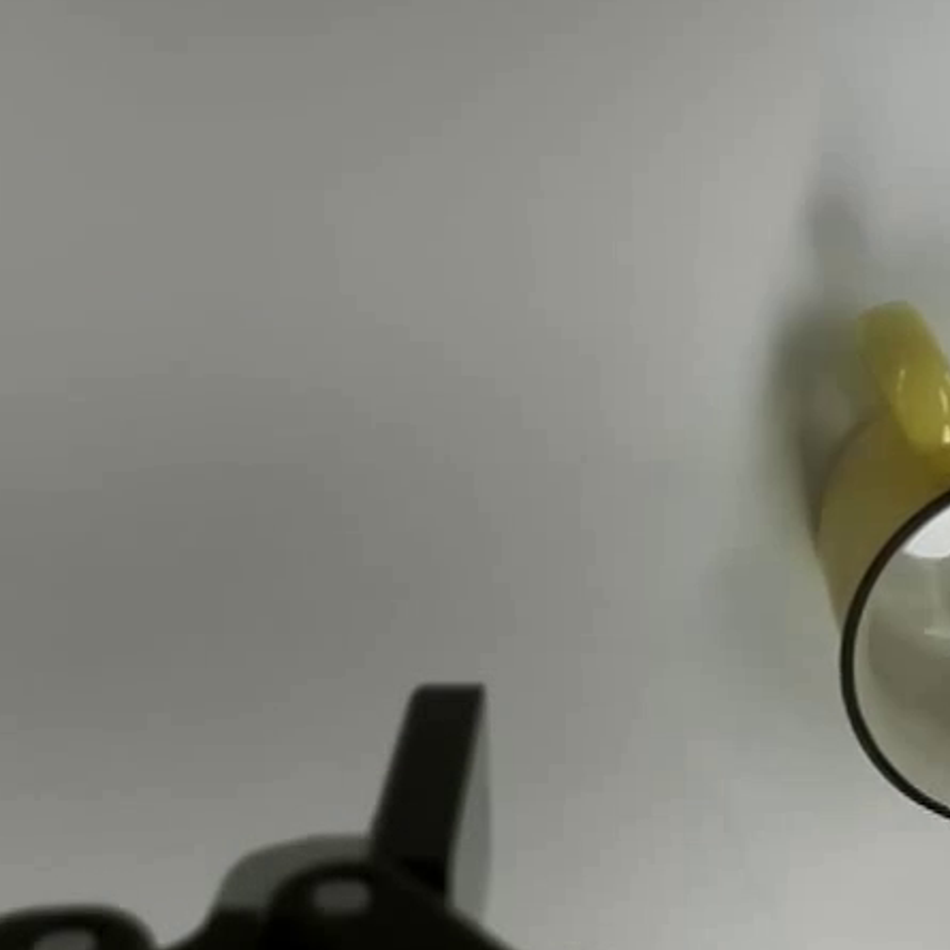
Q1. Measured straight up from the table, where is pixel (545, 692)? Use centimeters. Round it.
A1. ~0 cm.

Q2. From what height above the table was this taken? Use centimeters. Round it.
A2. ~41 cm.

